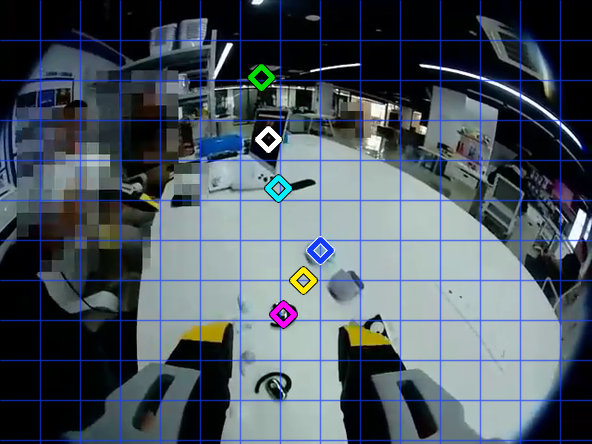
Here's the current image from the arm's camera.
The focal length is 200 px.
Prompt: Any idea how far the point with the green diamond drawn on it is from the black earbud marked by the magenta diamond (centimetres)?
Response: 621.7 centimeters

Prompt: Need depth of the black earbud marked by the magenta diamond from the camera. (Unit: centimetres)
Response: 27.7 centimeters

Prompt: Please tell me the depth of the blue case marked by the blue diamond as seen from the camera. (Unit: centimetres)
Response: 37.4 centimeters

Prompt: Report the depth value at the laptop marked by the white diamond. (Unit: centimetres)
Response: 70.0 centimeters

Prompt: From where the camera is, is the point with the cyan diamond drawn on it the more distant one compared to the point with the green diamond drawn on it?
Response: no

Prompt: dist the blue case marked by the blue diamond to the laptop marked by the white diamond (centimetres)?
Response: 53.8 centimeters

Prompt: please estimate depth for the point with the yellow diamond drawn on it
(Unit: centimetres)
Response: 34.2 centimeters

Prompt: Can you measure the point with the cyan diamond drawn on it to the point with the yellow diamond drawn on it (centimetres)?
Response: 38.6 centimeters

